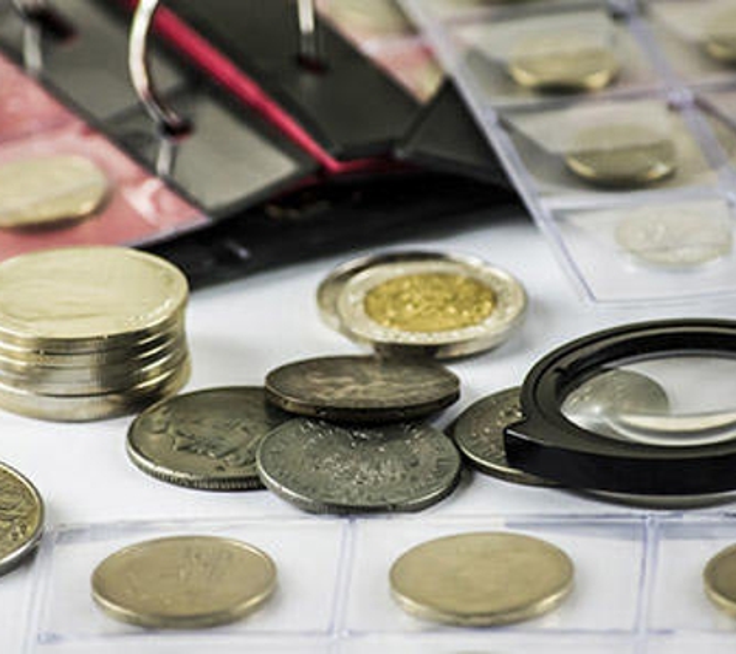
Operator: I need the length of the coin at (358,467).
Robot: Approximately 3cm
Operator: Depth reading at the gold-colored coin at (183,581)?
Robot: Approximately 49cm
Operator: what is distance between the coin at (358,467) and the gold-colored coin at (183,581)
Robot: Approximately 4cm
